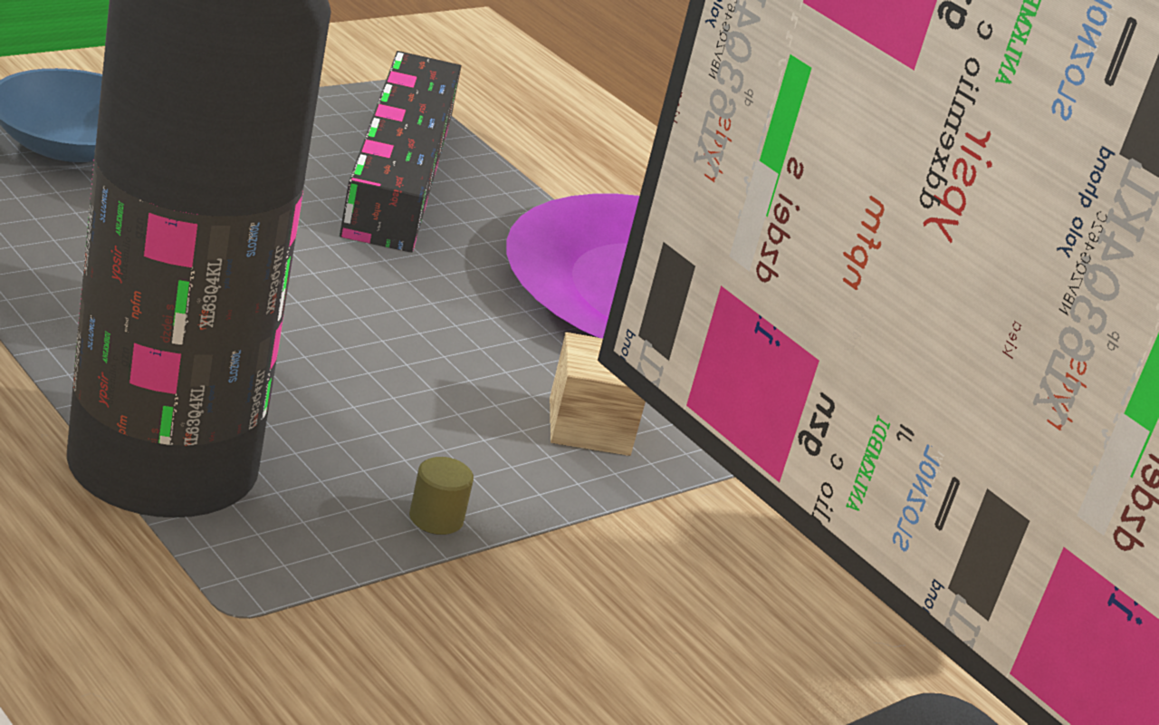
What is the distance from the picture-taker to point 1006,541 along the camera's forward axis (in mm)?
737

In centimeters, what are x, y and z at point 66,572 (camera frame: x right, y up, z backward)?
(-21.8, -8.9, -84.4)

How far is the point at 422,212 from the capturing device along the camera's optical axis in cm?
115.1

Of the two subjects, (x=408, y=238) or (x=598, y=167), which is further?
(x=598, y=167)

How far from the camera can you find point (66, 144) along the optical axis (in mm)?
1107

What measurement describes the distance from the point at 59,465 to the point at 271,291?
5.54 inches

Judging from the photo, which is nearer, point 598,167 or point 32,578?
point 32,578

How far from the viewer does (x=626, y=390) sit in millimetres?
986

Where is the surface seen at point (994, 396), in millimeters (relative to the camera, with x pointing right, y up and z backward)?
(152, -12, -728)

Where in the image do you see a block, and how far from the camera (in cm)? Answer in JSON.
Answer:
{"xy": [591, 401], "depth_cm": 98.9}

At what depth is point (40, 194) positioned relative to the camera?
3.616 ft

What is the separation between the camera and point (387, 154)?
115.0 centimetres

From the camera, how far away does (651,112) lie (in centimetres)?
308.2

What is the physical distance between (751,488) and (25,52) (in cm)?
87.0

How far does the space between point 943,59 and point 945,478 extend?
15.8cm

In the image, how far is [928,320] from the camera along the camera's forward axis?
745 millimetres

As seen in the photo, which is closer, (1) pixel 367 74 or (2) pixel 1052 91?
(2) pixel 1052 91

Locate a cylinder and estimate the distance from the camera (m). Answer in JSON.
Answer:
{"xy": [441, 495], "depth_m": 0.906}

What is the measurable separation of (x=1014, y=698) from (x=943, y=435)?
0.102m
